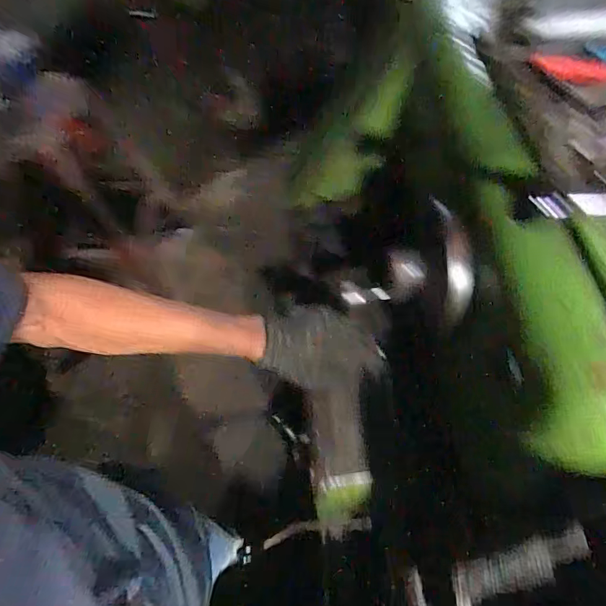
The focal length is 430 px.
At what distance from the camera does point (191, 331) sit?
493mm

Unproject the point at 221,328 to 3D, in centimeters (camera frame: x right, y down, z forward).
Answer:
(-9.0, 2.7, 50.2)

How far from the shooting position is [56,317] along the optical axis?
44.2cm

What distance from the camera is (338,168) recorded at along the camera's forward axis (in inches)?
28.09

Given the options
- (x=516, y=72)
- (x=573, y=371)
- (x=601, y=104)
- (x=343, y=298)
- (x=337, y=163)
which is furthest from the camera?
(x=337, y=163)

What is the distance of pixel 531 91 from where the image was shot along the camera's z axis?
16.32 inches

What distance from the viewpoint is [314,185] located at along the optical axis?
0.750 metres

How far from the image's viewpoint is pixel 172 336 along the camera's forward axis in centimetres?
49.0

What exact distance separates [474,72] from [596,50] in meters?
0.124

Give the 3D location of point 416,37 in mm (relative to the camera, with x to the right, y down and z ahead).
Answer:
(148, -344, 523)

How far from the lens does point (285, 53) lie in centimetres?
52.2

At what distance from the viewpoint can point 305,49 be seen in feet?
1.656

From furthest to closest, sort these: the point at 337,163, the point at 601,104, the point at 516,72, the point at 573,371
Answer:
the point at 337,163 → the point at 516,72 → the point at 601,104 → the point at 573,371

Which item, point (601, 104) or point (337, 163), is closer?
point (601, 104)

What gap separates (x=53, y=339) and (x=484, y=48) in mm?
550

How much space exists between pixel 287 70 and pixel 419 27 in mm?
177

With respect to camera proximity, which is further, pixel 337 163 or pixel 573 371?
pixel 337 163

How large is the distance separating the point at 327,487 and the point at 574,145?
1.710 feet

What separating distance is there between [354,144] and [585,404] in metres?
0.530

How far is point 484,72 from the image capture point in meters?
0.458

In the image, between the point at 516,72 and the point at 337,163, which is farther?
the point at 337,163

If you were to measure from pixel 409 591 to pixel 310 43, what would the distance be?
732 millimetres

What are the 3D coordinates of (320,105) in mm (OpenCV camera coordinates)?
(28, -300, 632)
